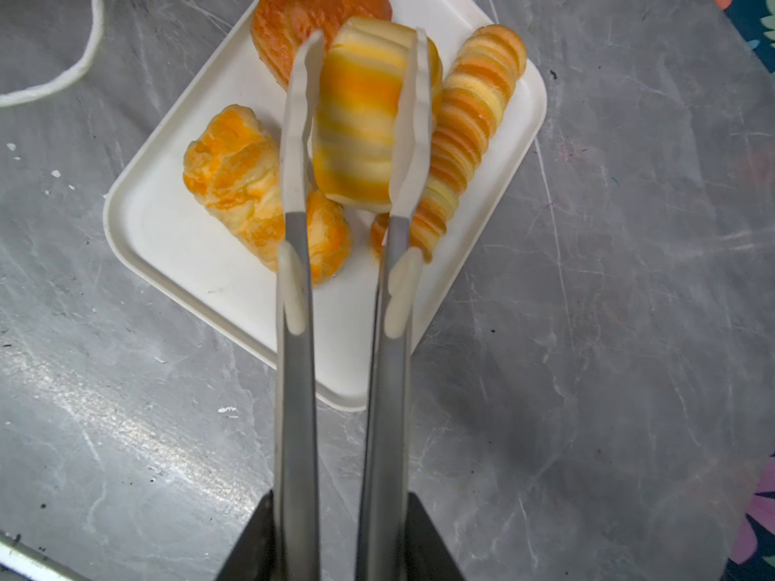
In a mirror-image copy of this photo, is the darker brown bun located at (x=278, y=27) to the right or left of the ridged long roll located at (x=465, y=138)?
right
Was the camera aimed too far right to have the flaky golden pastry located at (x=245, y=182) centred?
yes
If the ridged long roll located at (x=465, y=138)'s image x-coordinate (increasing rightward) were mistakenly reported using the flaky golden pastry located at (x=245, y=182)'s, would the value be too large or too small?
too small
